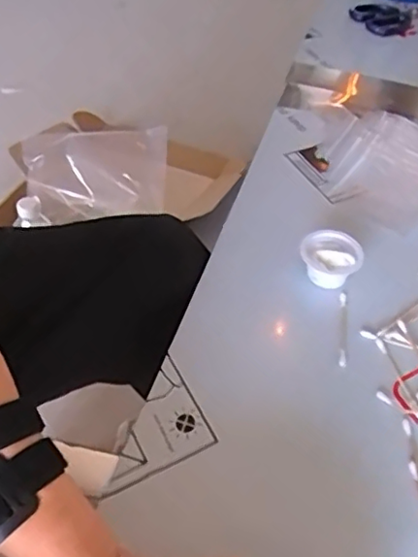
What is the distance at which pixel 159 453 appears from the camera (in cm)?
41.6

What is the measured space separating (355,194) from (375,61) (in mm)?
399

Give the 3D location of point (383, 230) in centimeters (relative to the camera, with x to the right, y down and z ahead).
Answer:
(17.1, -4.7, 56.5)

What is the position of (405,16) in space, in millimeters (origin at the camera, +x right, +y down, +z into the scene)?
(313, -417, 901)

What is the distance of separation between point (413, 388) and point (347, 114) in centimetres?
36.1

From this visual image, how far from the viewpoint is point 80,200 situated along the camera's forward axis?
114.3 cm

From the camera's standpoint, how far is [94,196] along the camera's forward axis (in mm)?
1137

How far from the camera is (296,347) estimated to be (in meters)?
0.491

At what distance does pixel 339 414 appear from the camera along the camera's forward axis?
17.39 inches

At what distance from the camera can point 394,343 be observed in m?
0.476

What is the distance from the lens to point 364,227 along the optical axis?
57.0 centimetres

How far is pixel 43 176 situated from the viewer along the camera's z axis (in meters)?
1.148

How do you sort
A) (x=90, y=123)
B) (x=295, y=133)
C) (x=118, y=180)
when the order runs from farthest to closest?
(x=90, y=123) > (x=118, y=180) > (x=295, y=133)

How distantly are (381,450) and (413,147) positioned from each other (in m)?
0.352

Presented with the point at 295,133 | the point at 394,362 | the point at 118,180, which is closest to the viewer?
the point at 394,362

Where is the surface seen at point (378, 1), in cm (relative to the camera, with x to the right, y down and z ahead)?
(28.5, -46.6, 95.4)

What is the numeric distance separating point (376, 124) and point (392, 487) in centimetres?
41.0

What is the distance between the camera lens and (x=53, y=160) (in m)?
1.151

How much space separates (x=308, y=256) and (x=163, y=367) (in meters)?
0.156

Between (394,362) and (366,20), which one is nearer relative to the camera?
(394,362)

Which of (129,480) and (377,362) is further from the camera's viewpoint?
(377,362)

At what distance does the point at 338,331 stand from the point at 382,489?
0.437ft

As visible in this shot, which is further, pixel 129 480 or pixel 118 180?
pixel 118 180
